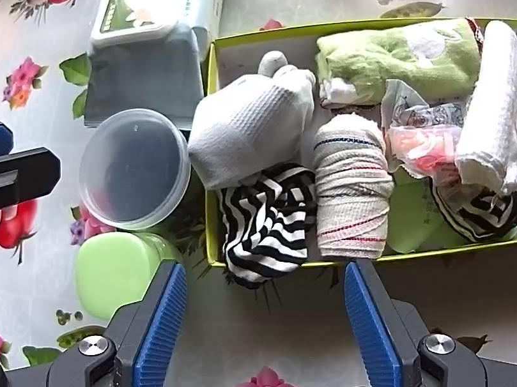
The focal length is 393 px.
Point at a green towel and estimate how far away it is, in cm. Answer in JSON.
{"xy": [404, 59], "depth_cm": 23.0}
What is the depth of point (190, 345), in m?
0.238
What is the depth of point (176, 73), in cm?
24.5
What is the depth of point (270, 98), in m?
0.209
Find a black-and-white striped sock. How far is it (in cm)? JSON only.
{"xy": [264, 231], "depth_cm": 20.4}
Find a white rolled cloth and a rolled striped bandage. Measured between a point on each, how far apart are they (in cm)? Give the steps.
White rolled cloth: pixel (497, 111), depth ≈ 17.3 cm
Rolled striped bandage: pixel (353, 193), depth ≈ 20.6 cm
Gap across the image ≈ 8.3 cm
Depth gap = 20.6 − 17.3 = 3.3 cm
Distance = √(gap across the image² + depth gap²) = √(8.3² + 3.3²) = 8.9 cm
